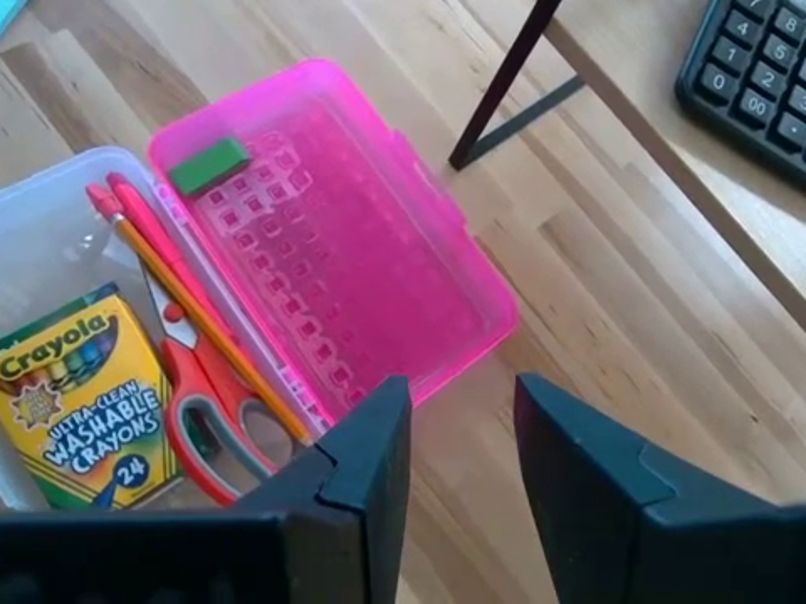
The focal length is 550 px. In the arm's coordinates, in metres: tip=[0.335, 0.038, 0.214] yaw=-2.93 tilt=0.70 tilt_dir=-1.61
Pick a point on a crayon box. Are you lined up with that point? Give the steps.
Crayon box: pixel (74, 385)
Going straight down, the gripper lands at: (357, 451)
Offset right in the image ≈ -0.143 m
Offset up in the image ≈ 0.028 m
Image right, in the arm's axes = (cos(yaw), sin(yaw)) = (cos(-2.93), sin(-2.93)) = (-0.978, -0.210)
Image up, in the arm's axes = (-sin(yaw), cos(yaw)) = (0.210, -0.978)
Move = offset right * image right + offset up * image up = -0.143 * (-0.978, -0.210) + 0.028 * (0.210, -0.978) = (0.146, 0.003) m
New position = tip + move = (0.335, 0.038) + (0.146, 0.003) = (0.481, 0.041) m
Distance to move = sqrt(0.146^2 + 0.003^2) = 0.146 m
Lined up (within 0.02 m)? 0.146 >= 0.02, so no
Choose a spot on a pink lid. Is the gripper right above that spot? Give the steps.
Pink lid: pixel (338, 245)
Going straight down, the gripper lands at: (357, 451)
Offset right in the image ≈ -0.017 m
Offset up in the image ≈ 0.127 m
Image right, in the arm's axes = (cos(yaw), sin(yaw)) = (cos(-2.93), sin(-2.93)) = (-0.978, -0.210)
Image up, in the arm's axes = (-sin(yaw), cos(yaw)) = (0.210, -0.978)
Move = offset right * image right + offset up * image up = -0.017 * (-0.978, -0.210) + 0.127 * (0.210, -0.978) = (0.043, -0.121) m
New position = tip + move = (0.335, 0.038) + (0.043, -0.121) = (0.378, -0.083) m
Distance to move = sqrt(0.043^2 + (-0.121)^2) = 0.128 m
Lined up (within 0.02 m)? 0.128 >= 0.02, so no
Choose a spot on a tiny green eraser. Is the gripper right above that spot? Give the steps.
Tiny green eraser: pixel (224, 158)
Going straight down, the gripper lands at: (357, 451)
Offset right in the image ≈ -0.091 m
Offset up in the image ≈ 0.176 m
Image right, in the arm's axes = (cos(yaw), sin(yaw)) = (cos(-2.93), sin(-2.93)) = (-0.978, -0.210)
Image up, in the arm's axes = (-sin(yaw), cos(yaw)) = (0.210, -0.978)
Move = offset right * image right + offset up * image up = -0.091 * (-0.978, -0.210) + 0.176 * (0.210, -0.978) = (0.126, -0.153) m
New position = tip + move = (0.335, 0.038) + (0.126, -0.153) = (0.461, -0.115) m
Distance to move = sqrt(0.126^2 + (-0.153)^2) = 0.198 m
Lined up (within 0.02 m)? 0.198 >= 0.02, so no
